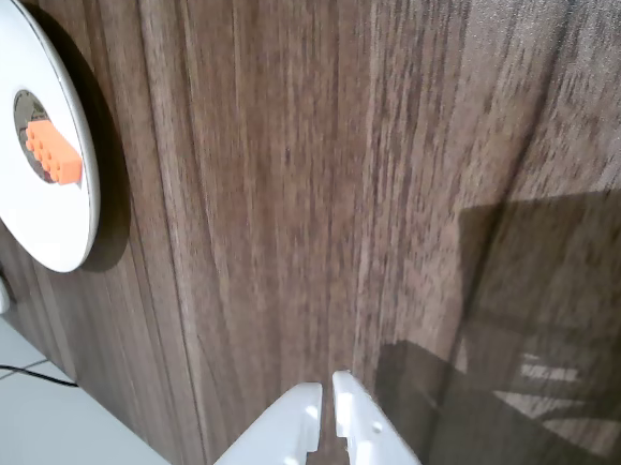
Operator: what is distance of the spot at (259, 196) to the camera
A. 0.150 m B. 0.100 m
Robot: A
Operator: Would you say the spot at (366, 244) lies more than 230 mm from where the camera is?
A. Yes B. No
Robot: B
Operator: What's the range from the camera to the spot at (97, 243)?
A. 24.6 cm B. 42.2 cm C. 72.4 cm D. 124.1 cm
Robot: A
